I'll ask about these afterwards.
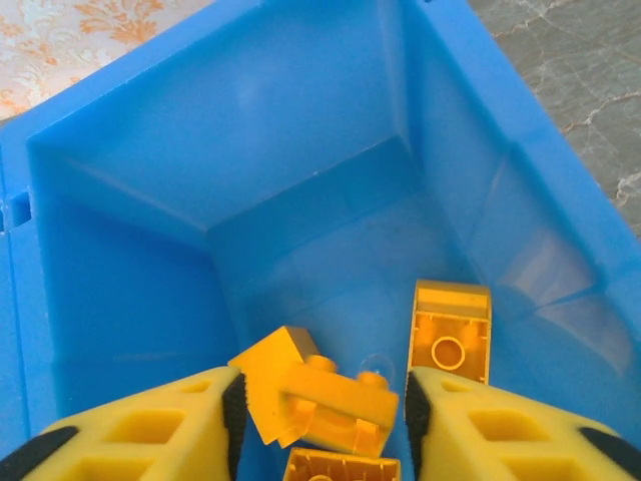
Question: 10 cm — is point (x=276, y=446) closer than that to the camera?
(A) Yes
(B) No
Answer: B

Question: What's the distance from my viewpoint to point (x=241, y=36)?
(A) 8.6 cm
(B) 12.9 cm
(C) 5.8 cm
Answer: B

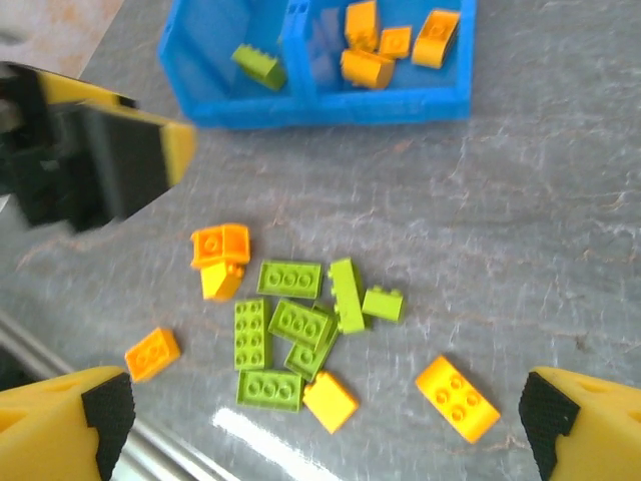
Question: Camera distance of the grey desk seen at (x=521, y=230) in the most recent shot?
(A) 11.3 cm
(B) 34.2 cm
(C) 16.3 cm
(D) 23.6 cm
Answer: B

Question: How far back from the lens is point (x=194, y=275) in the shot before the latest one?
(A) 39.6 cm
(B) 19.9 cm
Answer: B

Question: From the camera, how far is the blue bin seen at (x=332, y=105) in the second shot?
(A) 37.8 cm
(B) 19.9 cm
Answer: A

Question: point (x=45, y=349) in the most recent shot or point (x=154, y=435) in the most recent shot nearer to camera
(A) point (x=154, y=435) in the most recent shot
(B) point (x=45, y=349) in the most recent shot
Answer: A

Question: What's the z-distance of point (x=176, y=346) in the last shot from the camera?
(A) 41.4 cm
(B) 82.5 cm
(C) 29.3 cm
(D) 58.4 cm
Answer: A

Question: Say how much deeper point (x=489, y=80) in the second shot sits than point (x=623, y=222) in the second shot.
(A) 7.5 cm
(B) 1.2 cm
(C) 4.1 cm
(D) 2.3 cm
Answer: A

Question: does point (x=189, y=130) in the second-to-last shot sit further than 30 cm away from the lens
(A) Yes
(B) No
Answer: B

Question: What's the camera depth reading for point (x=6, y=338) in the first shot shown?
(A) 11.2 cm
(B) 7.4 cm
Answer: A

